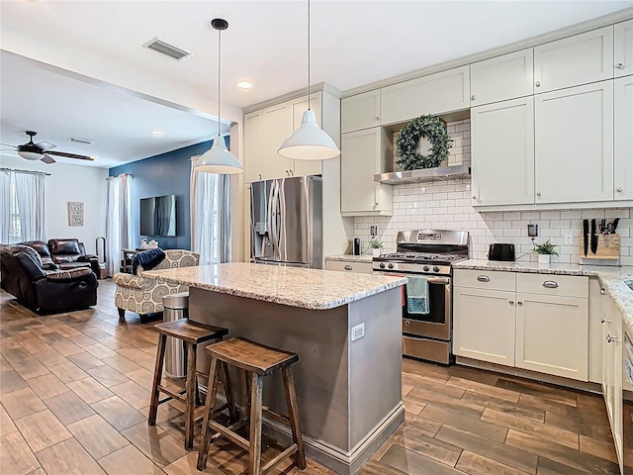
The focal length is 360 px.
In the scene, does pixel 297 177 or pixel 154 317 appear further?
pixel 154 317

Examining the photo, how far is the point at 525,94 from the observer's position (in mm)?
3021

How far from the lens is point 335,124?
408 cm

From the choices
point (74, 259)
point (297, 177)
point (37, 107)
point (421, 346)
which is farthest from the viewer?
point (74, 259)

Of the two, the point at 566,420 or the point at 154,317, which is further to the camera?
the point at 154,317

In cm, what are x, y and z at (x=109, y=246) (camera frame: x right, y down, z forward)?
(-500, 23, 875)

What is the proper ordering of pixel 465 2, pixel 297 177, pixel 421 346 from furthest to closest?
pixel 297 177 → pixel 421 346 → pixel 465 2

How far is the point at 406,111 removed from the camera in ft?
12.0

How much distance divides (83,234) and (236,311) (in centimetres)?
848

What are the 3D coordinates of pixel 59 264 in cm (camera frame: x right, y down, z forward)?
(-527, 56, 745)

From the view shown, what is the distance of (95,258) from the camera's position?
8.16 meters

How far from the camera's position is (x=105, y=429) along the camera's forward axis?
2.20 metres

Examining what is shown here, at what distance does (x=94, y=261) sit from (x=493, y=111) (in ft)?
27.3

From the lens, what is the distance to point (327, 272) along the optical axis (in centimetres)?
253

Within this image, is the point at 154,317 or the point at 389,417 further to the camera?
the point at 154,317

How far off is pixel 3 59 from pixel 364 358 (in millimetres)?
4095

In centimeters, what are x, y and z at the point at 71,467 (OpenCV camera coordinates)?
(-126, 118, 186)

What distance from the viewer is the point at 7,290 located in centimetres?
619

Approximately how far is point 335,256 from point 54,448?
271 centimetres

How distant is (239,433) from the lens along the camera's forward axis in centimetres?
218

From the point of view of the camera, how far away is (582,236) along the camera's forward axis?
9.89 ft

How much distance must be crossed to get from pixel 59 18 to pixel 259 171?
7.49ft

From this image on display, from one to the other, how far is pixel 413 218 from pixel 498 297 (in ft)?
4.33
